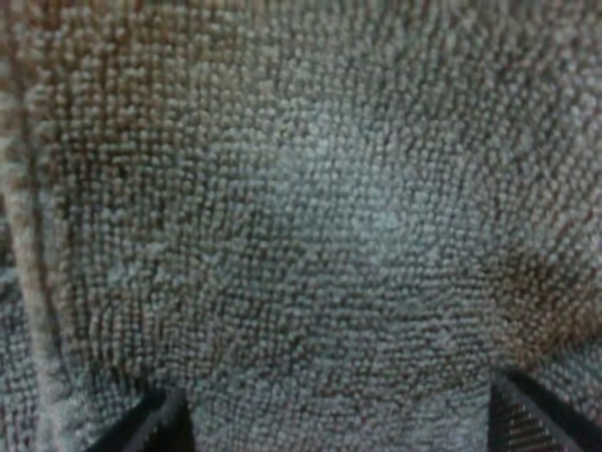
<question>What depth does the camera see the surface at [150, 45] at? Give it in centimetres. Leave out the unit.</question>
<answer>8.5</answer>
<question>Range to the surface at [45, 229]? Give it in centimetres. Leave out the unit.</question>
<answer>9.0</answer>
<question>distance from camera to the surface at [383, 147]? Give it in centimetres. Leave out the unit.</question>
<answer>10.5</answer>
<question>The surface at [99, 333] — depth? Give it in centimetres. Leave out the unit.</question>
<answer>9.8</answer>
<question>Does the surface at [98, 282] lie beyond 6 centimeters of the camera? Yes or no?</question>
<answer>Yes.</answer>
